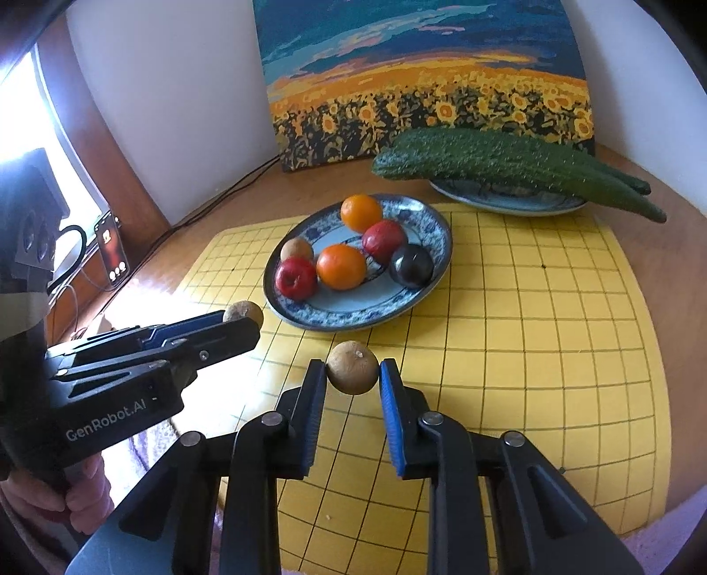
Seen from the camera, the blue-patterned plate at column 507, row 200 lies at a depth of 20.7 cm.
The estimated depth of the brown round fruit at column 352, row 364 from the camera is 11.5 cm.
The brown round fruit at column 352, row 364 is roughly 2.4 cm across.
